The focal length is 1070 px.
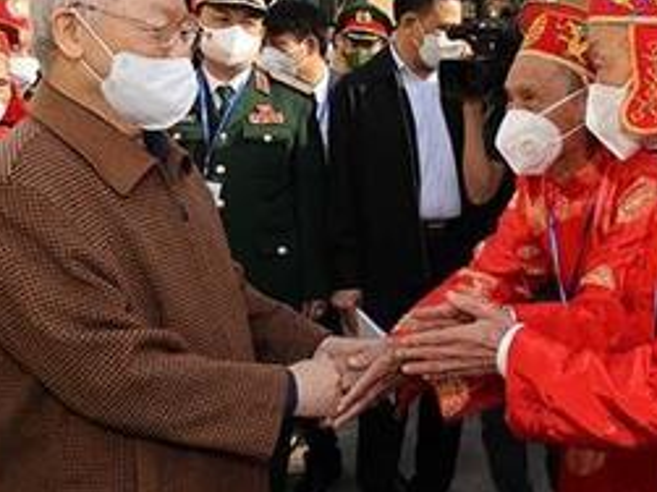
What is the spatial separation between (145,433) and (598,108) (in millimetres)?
1218

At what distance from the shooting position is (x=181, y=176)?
2.32 meters

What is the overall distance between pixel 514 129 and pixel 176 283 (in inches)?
53.6

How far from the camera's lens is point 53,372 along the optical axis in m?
1.99

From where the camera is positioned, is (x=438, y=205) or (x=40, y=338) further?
(x=438, y=205)

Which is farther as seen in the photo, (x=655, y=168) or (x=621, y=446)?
(x=655, y=168)

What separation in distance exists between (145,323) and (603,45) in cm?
118

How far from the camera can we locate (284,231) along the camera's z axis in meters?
4.68

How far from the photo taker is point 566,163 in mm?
3104

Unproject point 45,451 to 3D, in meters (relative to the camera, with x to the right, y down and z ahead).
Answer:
(-0.52, 0.38, 2.12)

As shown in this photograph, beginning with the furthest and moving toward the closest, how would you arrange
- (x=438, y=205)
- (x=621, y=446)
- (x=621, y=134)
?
(x=438, y=205), (x=621, y=134), (x=621, y=446)

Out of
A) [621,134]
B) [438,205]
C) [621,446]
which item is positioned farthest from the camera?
[438,205]

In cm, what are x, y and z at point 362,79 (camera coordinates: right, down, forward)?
(15, -71, 456)

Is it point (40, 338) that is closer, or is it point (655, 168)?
point (40, 338)

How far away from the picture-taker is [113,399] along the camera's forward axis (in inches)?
77.8

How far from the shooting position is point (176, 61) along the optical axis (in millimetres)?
2155

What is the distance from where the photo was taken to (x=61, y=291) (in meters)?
1.97

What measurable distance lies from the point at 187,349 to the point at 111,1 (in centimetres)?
68

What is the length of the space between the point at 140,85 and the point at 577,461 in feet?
4.09

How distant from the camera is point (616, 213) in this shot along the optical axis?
2439 millimetres

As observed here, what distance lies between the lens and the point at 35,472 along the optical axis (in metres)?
2.14

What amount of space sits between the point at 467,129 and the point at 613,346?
2516mm

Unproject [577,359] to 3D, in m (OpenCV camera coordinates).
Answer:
(0.48, 0.22, 2.02)
